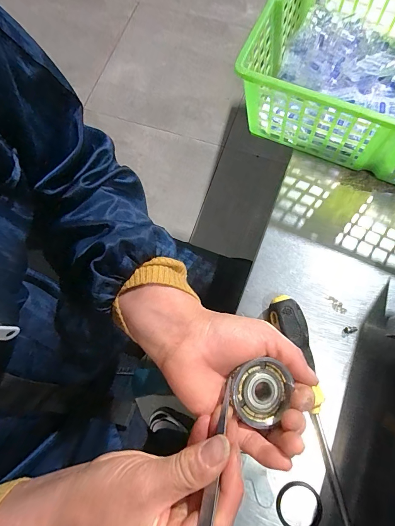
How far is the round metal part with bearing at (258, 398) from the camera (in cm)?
23.3
